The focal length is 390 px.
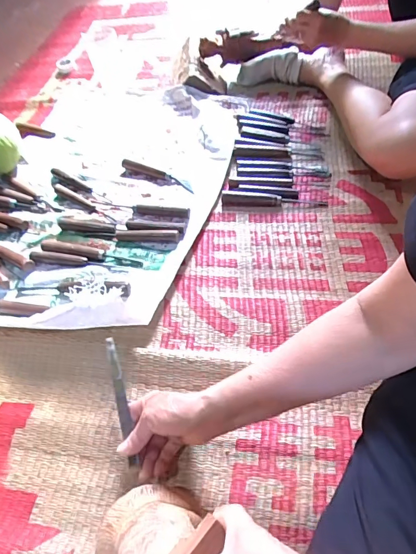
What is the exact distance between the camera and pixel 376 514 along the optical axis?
0.290m

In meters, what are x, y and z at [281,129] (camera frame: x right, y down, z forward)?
(0.150, -0.302, 0.800)

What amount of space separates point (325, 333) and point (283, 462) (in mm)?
193

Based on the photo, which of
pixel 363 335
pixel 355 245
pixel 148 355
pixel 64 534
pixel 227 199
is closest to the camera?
pixel 363 335

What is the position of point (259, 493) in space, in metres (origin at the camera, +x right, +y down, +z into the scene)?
(0.059, 0.250, 0.452)

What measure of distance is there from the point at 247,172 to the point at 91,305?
1.269 ft

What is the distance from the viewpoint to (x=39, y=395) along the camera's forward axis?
540 mm

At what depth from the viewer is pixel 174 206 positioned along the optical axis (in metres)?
0.707

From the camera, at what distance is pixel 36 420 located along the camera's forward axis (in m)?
0.514

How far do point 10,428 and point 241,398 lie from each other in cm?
32.0

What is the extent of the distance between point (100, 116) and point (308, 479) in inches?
31.65

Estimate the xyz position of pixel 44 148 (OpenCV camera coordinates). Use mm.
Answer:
(-342, -268, 818)

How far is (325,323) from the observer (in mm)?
380

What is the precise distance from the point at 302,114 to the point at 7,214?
0.631 metres

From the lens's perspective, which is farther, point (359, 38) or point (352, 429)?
point (359, 38)

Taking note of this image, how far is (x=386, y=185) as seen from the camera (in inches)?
27.78

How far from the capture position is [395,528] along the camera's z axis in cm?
28.0

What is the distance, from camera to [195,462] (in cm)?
47.8

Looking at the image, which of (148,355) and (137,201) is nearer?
(148,355)

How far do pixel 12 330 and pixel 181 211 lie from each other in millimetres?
332

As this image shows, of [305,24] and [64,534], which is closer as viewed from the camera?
[64,534]

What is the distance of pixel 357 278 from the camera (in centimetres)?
60.3

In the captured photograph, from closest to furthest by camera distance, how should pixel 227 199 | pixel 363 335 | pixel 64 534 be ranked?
pixel 363 335
pixel 64 534
pixel 227 199
